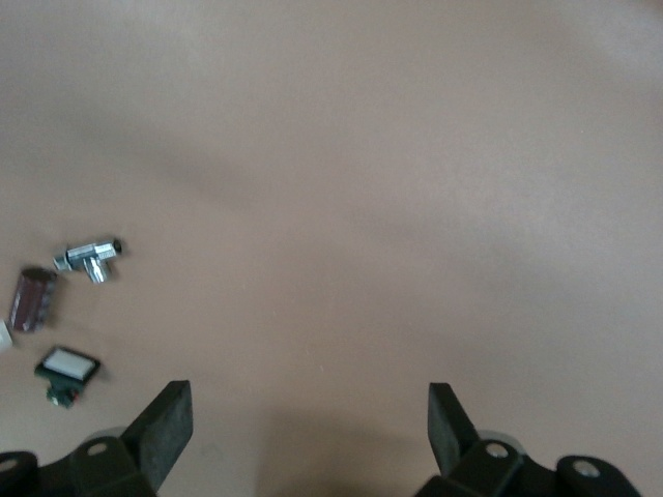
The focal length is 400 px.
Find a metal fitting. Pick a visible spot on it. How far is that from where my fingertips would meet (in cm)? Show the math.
Where the fingertips would meet: pixel (309, 404), depth ≈ 16.4 cm
Metal fitting: pixel (88, 258), depth ≈ 37.9 cm
Ahead = object depth − fingertip depth = 37.9 − 16.4 = 21.5 cm
Right of the fingertips ≈ -22.4 cm
Down from the fingertips ≈ -5.7 cm
Total distance = √(ahead² + right² + down²) = √(21.5² + (-22.4)² + (-5.7)²) = 31.6 cm
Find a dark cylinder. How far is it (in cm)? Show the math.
Location: (35, 285)
Edges: (23, 330), (41, 267)
Size in pixels = √((41 − 23)² + (330 − 267)²) = 66 px
Actual size ≈ 6.4 cm
Depth = focal length × actual size ÷ size in pixels = 400 × 6.4 ÷ 66 = 38.8 cm
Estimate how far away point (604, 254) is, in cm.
42.3
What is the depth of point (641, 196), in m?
0.405
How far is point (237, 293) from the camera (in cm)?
41.7
